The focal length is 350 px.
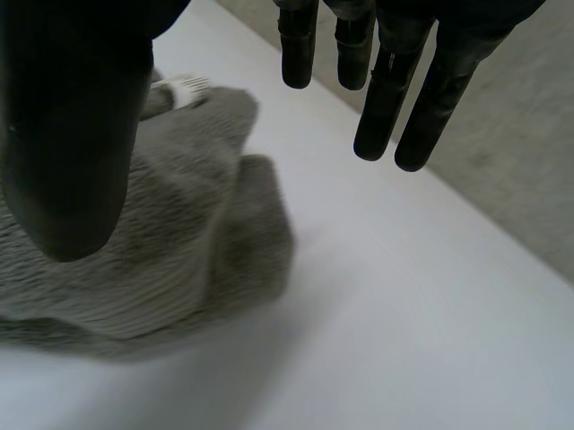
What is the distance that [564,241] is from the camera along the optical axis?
0.578 m

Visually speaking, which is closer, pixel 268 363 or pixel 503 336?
pixel 268 363

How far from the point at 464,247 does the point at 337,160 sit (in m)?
0.225

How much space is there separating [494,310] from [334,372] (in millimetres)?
265

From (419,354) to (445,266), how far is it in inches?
6.12

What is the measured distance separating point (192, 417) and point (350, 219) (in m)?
0.282

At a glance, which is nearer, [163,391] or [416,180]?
[163,391]

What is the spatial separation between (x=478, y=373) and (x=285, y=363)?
21.8cm

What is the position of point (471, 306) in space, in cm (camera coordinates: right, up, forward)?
(22.7, -11.5, 42.4)

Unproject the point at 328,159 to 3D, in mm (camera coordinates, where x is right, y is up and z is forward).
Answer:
(66, 78, 519)

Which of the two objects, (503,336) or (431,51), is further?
(431,51)

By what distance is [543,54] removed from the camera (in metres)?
0.533

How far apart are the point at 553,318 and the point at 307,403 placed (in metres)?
0.415

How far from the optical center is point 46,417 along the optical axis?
7.98 inches

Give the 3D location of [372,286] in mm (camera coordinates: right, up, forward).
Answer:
(94, -79, 375)

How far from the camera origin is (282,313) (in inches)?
12.16

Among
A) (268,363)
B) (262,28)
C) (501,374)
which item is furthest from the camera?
(262,28)

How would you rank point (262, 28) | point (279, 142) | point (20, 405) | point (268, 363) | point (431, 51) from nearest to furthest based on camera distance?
point (20, 405) → point (268, 363) → point (279, 142) → point (431, 51) → point (262, 28)

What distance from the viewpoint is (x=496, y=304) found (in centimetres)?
45.1

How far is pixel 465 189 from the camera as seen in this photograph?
2.124ft

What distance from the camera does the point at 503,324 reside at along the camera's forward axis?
1.401 feet

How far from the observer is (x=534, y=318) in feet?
1.517

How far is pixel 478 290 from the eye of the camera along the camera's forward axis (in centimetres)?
45.4
